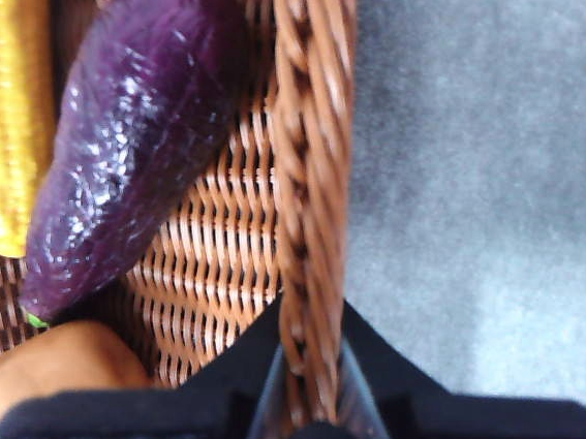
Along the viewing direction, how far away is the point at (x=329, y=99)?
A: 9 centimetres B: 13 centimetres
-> A
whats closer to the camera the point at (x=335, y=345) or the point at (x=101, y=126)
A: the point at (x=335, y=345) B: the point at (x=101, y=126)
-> A
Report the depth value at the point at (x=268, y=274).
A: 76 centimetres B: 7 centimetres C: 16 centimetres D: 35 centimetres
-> C
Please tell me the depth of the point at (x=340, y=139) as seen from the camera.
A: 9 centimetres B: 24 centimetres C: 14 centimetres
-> A
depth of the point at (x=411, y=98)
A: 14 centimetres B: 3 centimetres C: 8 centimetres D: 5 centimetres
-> A
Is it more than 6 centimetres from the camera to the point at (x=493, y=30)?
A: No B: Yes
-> B
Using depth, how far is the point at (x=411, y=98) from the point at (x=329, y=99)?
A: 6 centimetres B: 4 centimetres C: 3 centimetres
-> A
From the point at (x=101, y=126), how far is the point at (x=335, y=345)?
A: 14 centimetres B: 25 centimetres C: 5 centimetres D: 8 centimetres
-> D
